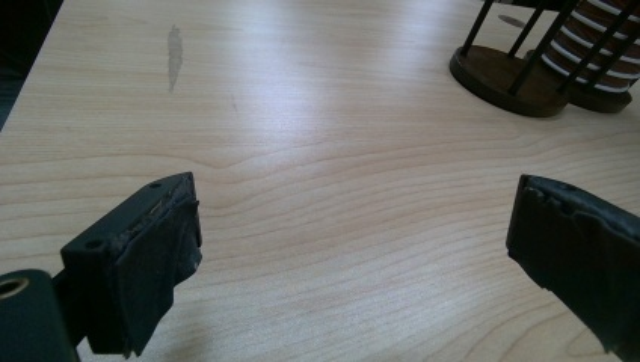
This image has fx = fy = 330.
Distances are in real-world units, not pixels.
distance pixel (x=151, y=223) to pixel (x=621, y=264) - 0.092 meters
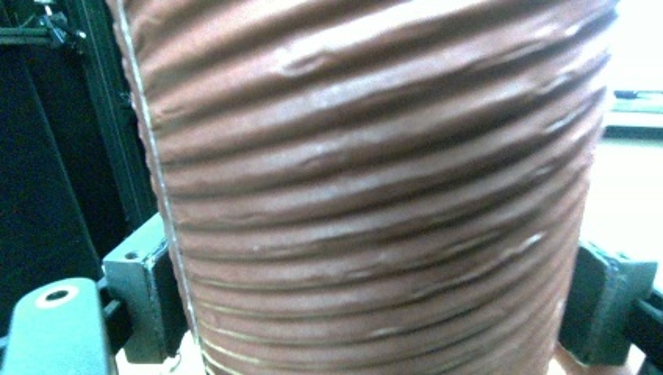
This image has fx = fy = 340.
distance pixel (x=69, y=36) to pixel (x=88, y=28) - 0.058 meters
